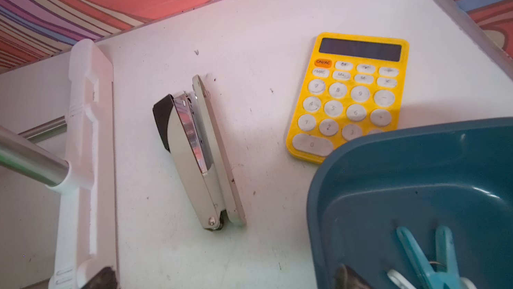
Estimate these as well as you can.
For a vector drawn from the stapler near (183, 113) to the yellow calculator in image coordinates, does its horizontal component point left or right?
right
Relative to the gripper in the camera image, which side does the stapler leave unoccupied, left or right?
right
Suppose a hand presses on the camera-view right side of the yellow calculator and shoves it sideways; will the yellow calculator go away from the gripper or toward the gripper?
toward the gripper
